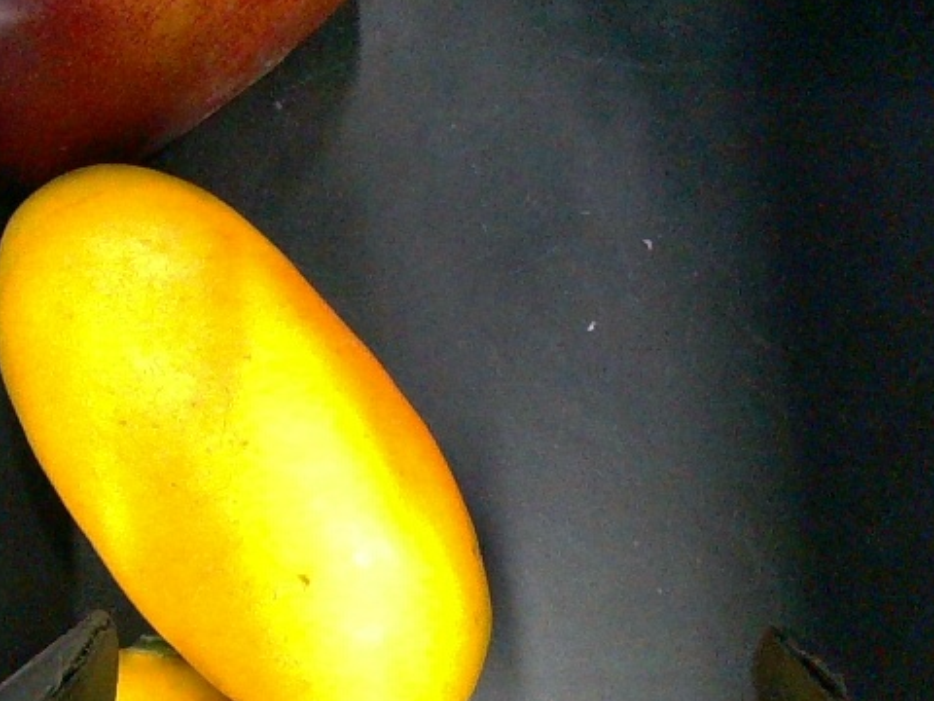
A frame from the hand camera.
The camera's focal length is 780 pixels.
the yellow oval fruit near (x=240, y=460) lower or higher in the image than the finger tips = higher
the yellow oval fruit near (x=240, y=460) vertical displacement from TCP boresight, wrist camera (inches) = up: 0.5
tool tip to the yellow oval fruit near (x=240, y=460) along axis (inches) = 1.0
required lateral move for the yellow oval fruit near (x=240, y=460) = left
